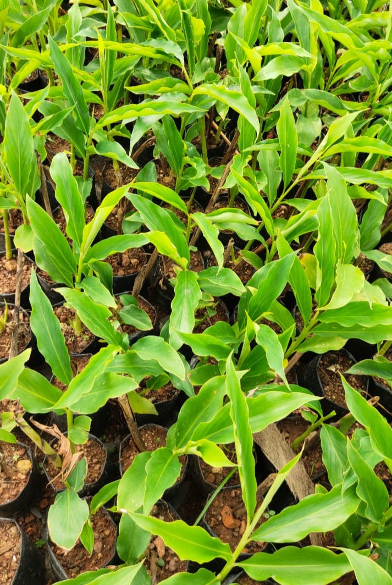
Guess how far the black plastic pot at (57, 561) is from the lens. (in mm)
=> 855
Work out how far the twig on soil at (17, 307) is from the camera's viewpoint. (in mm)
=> 945
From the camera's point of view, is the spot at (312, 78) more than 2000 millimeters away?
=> No
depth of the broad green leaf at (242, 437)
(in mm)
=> 646
